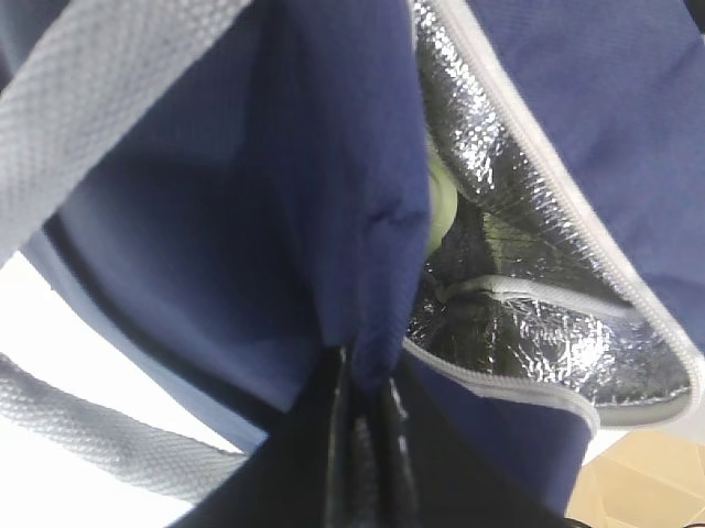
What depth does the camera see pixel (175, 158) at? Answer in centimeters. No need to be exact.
12 cm.
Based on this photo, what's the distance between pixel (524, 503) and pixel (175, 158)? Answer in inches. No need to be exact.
About 4 in, straight-line.
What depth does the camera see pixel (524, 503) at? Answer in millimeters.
Roughly 65 mm from the viewpoint.
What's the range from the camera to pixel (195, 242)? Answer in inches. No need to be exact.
About 5 in from the camera.
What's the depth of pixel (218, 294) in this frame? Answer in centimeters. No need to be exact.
Maybe 14 cm.
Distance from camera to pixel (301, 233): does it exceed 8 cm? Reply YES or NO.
YES
